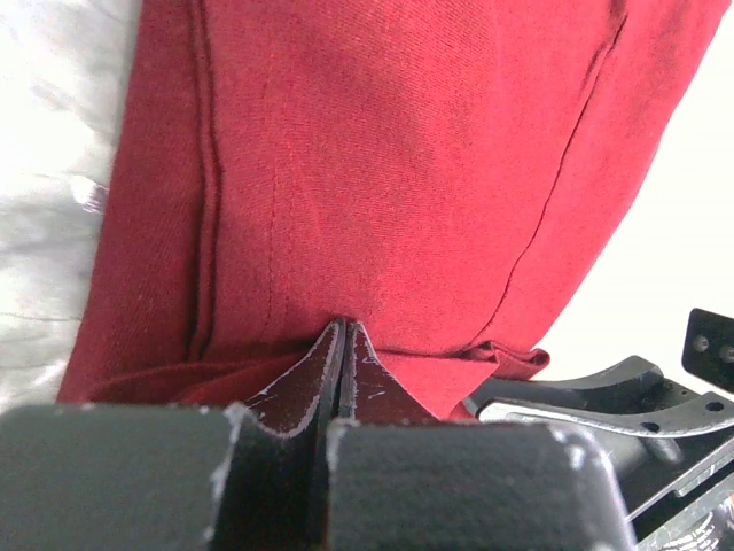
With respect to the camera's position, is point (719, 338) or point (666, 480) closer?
point (666, 480)

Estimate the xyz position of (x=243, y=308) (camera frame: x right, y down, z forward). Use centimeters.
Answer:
(-3.1, 0.8, 11.5)

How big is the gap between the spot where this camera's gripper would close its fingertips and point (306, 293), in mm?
27

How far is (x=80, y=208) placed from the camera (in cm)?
8.5

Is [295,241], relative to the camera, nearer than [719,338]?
Yes

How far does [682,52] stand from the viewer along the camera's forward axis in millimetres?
199

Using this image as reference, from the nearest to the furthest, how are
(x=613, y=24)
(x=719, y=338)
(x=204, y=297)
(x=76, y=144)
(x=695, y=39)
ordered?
(x=76, y=144), (x=204, y=297), (x=613, y=24), (x=695, y=39), (x=719, y=338)

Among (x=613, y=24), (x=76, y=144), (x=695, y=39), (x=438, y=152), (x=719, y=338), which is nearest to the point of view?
(x=76, y=144)

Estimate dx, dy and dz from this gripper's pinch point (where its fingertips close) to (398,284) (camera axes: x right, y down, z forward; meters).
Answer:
(0.017, -0.016, 0.003)

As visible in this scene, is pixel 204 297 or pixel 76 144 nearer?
pixel 76 144

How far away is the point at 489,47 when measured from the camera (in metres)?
0.130

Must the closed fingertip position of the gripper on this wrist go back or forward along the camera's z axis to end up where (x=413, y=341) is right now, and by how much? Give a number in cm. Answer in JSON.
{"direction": "forward", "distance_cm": 2.7}

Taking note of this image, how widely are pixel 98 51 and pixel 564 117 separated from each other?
0.526 ft

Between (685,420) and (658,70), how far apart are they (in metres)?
0.159

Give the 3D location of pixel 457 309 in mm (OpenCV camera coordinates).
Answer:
(37, 13, 183)

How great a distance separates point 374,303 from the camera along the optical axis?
5.88 inches

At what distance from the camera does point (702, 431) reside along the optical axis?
199 mm

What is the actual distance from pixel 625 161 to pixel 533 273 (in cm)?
7.1

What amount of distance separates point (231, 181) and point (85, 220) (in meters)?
0.030

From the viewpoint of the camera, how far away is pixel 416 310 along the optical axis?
0.546 feet

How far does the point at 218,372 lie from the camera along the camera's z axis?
119 millimetres

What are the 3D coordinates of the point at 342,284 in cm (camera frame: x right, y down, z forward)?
(-0.7, 0.2, 13.6)

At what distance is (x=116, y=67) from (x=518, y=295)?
0.182 m

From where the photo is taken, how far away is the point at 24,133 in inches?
2.93

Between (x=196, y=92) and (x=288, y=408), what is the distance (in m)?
0.064

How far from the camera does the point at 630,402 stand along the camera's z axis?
0.250 m

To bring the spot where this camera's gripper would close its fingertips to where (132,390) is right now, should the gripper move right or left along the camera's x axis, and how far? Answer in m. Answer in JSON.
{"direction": "left", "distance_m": 0.049}
